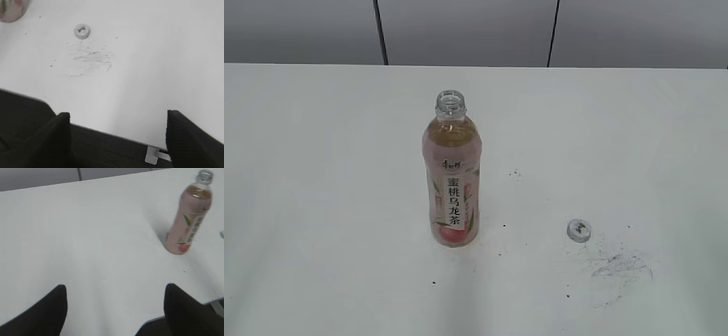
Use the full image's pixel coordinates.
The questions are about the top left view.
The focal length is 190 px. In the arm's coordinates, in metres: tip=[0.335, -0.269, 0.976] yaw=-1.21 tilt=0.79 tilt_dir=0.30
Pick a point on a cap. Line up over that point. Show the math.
Cap: pixel (81, 31)
Going straight down, the gripper lands at: (107, 155)
Offset right in the picture ≈ -0.059 m
Offset up in the picture ≈ 0.218 m
Picture right, in the arm's axes = (cos(yaw), sin(yaw)) = (cos(-1.21), sin(-1.21)) = (0.353, -0.936)
Picture up, in the arm's axes = (-sin(yaw), cos(yaw)) = (0.936, 0.353)
Move = offset right · picture right + offset up · picture up = -0.059 · (0.353, -0.936) + 0.218 · (0.936, 0.353) = (0.183, 0.132) m
Goal = tip + move = (0.335, -0.269) + (0.183, 0.132) = (0.518, -0.137) m
Length of the move = √(0.183² + 0.132²) = 0.226 m
Lined up before the move (within 0.02 m)? 0.226 ≥ 0.02, so no
